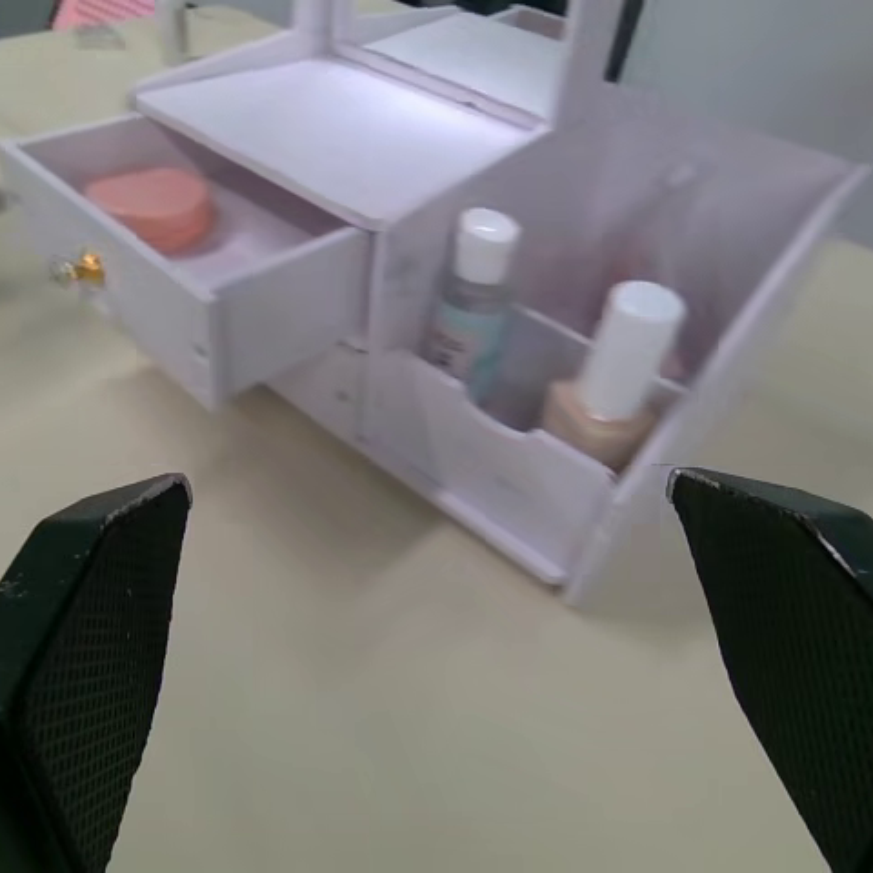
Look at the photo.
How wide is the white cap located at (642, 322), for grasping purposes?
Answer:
Around 2.3cm across.
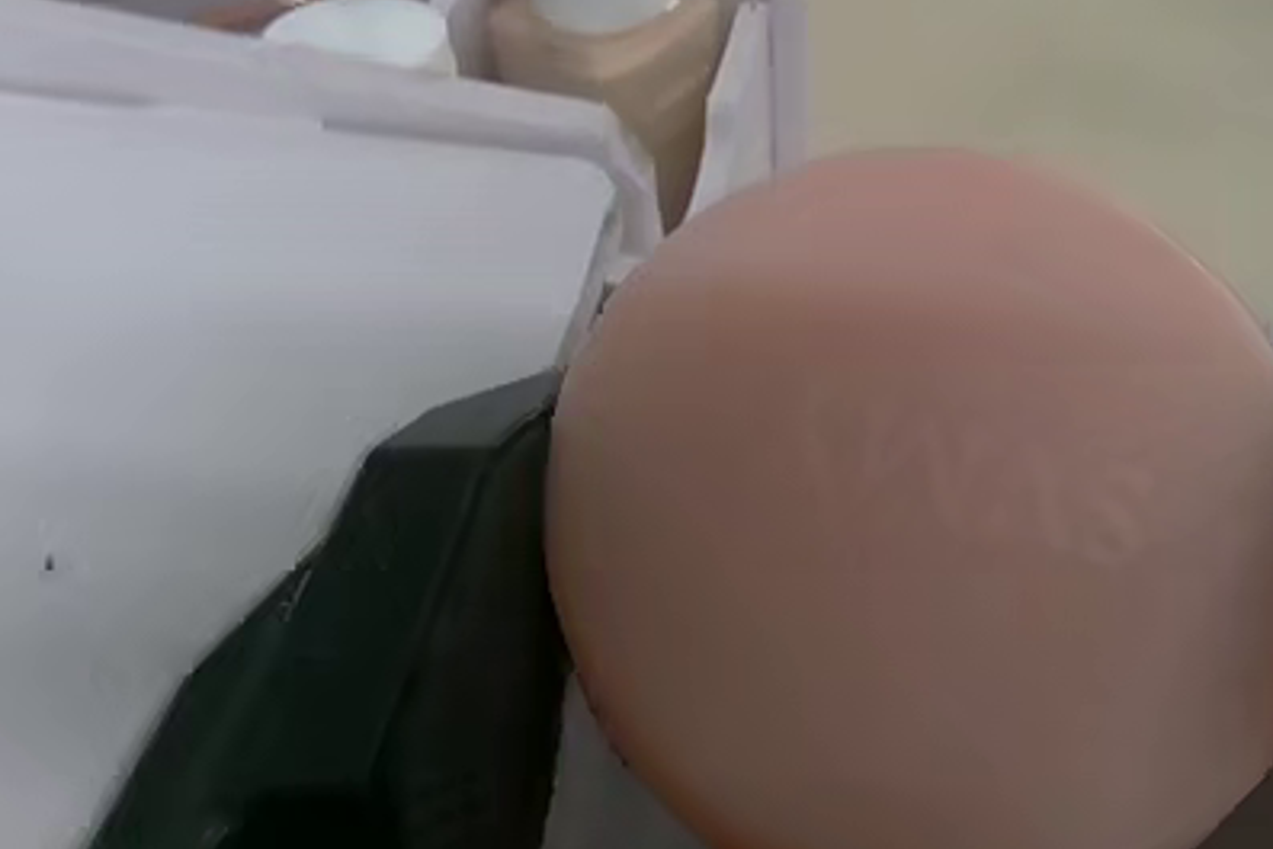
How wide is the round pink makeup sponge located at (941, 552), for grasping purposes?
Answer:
Around 5.4cm across.
